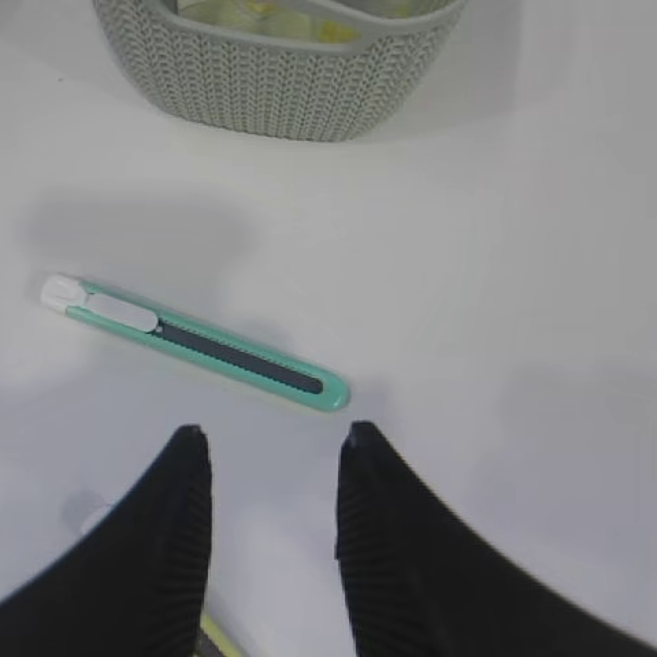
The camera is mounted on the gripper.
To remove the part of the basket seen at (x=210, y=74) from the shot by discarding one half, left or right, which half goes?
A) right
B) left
B
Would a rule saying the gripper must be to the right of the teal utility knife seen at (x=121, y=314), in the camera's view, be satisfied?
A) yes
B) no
A
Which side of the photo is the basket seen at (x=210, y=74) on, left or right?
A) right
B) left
B
